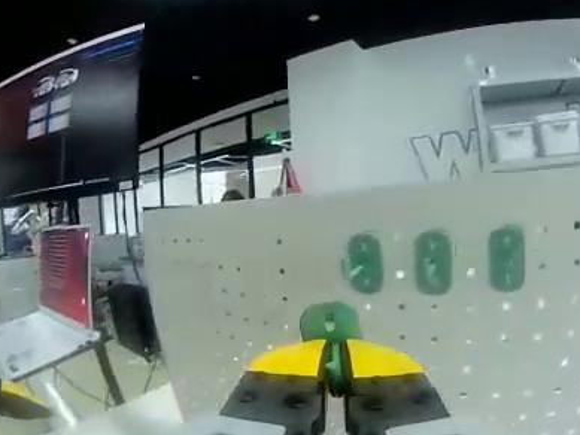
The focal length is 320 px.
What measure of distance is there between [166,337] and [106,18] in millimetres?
2865

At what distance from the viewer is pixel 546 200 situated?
15.2 cm

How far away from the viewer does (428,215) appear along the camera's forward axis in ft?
0.65

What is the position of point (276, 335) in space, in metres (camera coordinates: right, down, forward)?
(-0.015, 0.111, 0.282)

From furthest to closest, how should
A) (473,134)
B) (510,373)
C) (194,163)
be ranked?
1. (194,163)
2. (473,134)
3. (510,373)

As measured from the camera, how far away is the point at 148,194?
18.488 feet

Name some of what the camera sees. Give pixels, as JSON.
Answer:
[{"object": "green hook", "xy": [328, 324]}]

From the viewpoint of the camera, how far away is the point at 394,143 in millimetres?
2604

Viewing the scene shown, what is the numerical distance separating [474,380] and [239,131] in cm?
445.0

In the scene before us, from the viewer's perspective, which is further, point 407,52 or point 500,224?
point 407,52

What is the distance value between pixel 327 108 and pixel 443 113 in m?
1.06

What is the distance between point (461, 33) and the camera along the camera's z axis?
84.89 inches

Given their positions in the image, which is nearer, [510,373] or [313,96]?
[510,373]

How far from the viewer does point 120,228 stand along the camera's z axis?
5452mm

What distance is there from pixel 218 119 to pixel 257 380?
4793mm

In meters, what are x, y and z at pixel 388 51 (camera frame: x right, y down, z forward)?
(0.895, -1.562, 2.566)

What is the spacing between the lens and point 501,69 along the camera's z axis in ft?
6.58

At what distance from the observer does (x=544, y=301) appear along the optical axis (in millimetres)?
155
